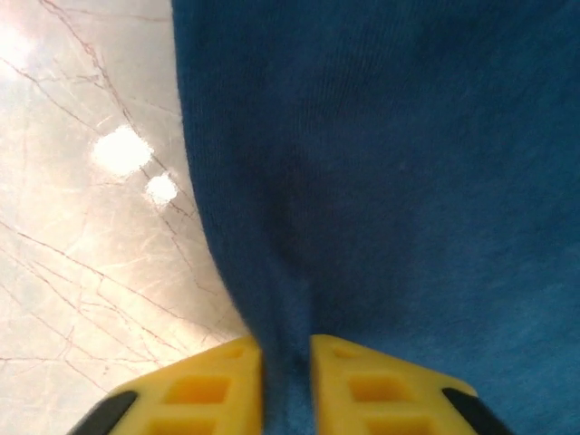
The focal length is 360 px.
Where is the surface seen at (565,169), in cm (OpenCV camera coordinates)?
(6.6, -1.1, 8.2)

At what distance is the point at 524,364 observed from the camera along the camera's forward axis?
0.104m

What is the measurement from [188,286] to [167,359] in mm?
27

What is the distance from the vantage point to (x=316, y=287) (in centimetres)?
9.0

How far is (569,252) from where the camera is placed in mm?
90

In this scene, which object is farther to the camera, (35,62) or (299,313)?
(299,313)

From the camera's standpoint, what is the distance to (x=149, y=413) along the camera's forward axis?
57mm

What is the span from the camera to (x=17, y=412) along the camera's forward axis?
4.36 inches

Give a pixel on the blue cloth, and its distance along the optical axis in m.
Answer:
(287,363), 0.092 m

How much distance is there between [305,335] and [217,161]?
5.0 cm

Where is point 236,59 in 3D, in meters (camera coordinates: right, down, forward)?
(-0.010, -0.031, 0.070)

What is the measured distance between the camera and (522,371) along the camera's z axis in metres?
0.105

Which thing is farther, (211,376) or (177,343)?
(177,343)

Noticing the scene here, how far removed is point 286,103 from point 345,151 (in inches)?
0.64

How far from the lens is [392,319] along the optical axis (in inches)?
3.76

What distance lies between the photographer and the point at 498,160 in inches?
3.18

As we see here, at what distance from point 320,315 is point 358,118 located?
0.165 ft
